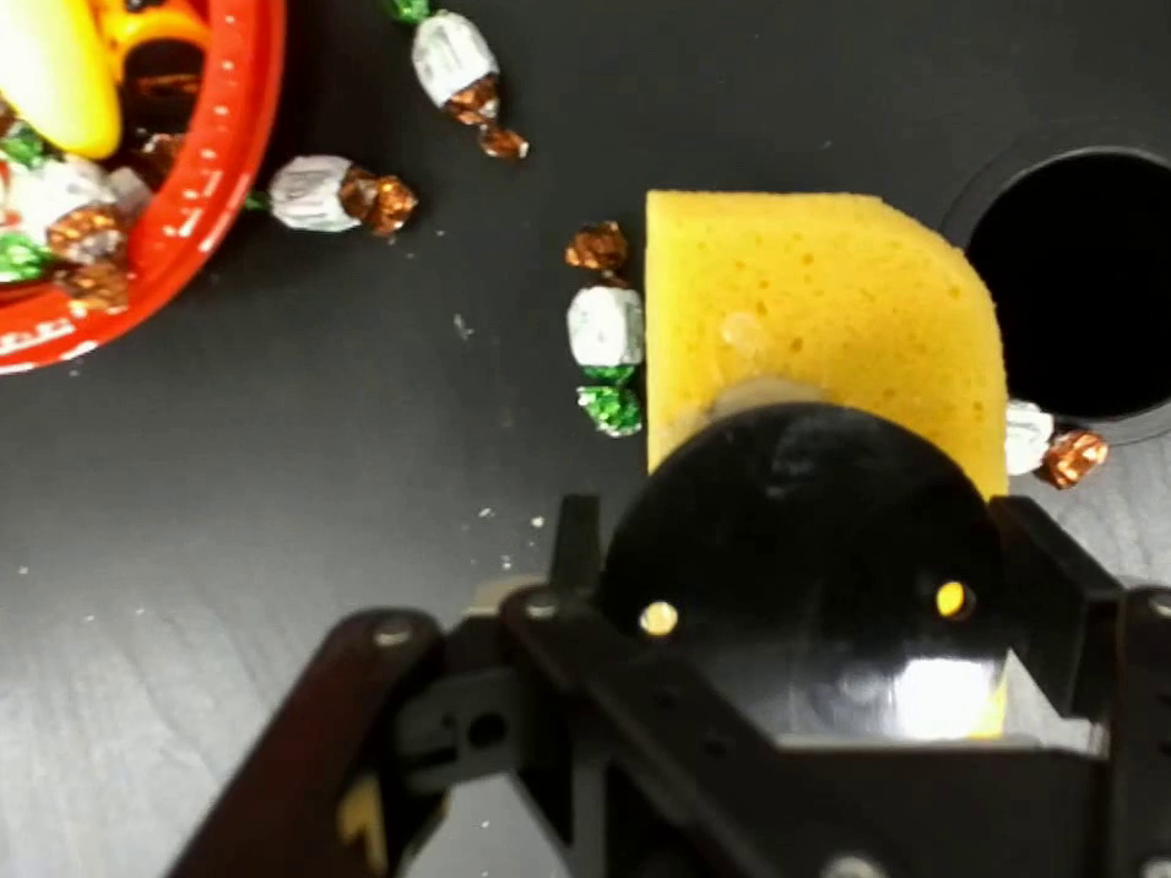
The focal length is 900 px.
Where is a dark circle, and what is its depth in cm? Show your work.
Pixel: (1100, 248)
Opposite edges: (1072, 156), (1151, 408)
Span in the image = sqrt((1151 - 1072)**2 + (408 - 156)**2) = 264 px
Physical span ~ 7.3 cm
Depth = focal length * physical span / span in the image = 900 * 7.3 / 264 = 24.9 cm
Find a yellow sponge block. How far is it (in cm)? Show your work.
Pixel: (811, 293)
Opposite edges: (648, 333), (1001, 349)
Span in the image = sqrt((1001 - 648)**2 + (349 - 333)**2) = 353 px
Physical span ~ 6.5 cm
Depth = focal length * physical span / span in the image = 900 * 6.5 / 353 = 16.6 cm
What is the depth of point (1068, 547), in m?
0.139
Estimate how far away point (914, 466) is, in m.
0.143
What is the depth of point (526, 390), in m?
0.266
